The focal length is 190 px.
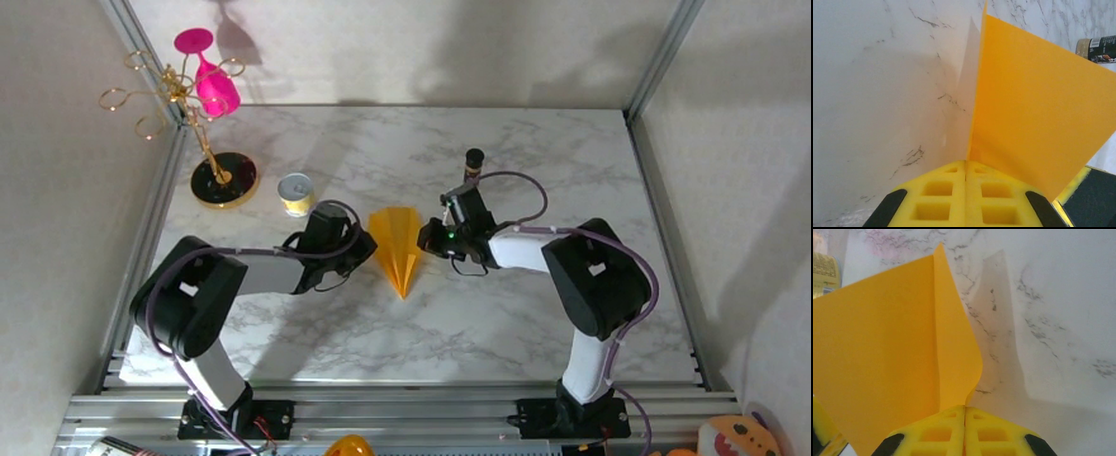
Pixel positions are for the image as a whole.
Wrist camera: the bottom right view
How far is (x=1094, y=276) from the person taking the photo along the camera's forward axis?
7.6cm

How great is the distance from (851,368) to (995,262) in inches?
3.65

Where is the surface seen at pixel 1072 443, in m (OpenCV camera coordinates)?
(0.048, 0.044, 0.082)

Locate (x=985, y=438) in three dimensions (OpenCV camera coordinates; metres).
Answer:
(0.008, 0.036, 0.071)

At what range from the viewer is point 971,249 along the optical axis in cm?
11.5

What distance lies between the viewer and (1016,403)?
0.099 metres

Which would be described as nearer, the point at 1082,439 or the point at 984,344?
the point at 1082,439

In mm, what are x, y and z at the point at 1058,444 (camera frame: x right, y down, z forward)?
(44, 47, 86)

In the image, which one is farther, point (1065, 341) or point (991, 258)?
point (991, 258)

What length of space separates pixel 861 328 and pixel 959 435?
0.216 ft

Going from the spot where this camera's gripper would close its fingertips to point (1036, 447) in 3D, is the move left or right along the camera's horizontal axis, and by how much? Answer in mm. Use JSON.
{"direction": "right", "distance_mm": 22}

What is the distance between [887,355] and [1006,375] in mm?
64

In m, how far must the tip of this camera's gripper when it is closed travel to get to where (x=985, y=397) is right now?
0.022

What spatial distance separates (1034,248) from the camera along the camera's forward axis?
9.1cm

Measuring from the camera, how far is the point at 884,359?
0.095 metres

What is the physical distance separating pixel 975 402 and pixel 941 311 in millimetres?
59

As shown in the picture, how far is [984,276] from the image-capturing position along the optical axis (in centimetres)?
10.9

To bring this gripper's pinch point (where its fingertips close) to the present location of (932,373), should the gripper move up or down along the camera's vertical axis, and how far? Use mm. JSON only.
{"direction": "up", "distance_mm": 18}

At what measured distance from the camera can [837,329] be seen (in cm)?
8.2

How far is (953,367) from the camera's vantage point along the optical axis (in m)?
0.107

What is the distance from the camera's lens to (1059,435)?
0.086 metres

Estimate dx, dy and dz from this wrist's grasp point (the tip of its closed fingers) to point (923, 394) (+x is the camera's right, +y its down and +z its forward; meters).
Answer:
(-0.025, -0.006, 0.016)

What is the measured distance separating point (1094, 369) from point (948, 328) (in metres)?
0.073
